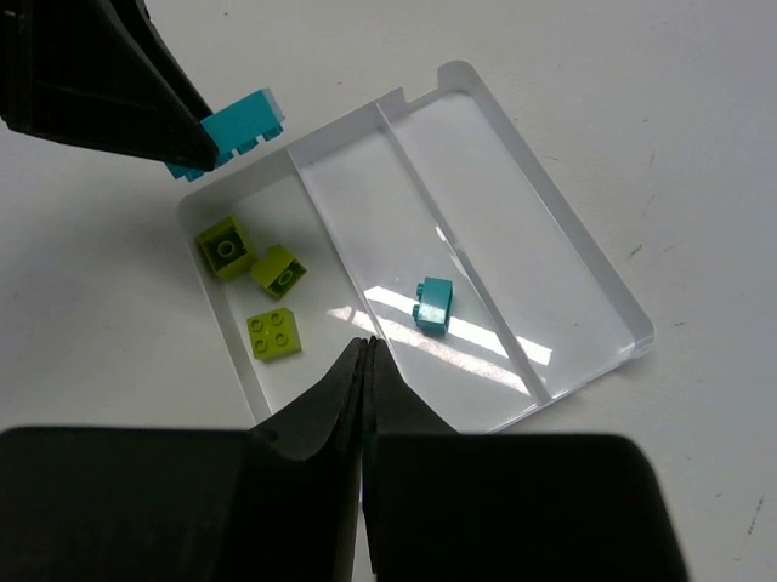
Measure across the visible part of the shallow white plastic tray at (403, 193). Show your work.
Actual size ≈ 27.3 cm
Edge pixels: (235, 368), (564, 200)
Size in the image = √((564 − 235)² + (368 − 200)²) = 369 px
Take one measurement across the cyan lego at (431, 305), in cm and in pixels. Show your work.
Actual size ≈ 2.2 cm
Edge pixels: (418, 304), (450, 308)
Size in the image = √((450 − 418)² + (308 − 304)²) = 32 px
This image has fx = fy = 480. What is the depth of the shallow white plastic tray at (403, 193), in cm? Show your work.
Depth = focal length × actual size ÷ size in the image = 480 × 27.3 ÷ 369 = 35.5 cm
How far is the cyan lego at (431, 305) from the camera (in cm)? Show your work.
Depth = focal length × actual size ÷ size in the image = 480 × 2.2 ÷ 32 = 33.0 cm
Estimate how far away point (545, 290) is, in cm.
35.0
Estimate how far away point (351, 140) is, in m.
0.403
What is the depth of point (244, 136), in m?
0.245
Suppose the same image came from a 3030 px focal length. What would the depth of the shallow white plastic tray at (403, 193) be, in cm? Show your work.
Depth = focal length × actual size ÷ size in the image = 3030 × 27.3 ÷ 369 = 224.2 cm
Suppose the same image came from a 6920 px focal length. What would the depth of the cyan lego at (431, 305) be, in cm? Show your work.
Depth = focal length × actual size ÷ size in the image = 6920 × 2.2 ÷ 32 = 475.8 cm
